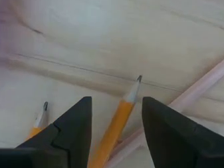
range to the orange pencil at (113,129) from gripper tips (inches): 0.8
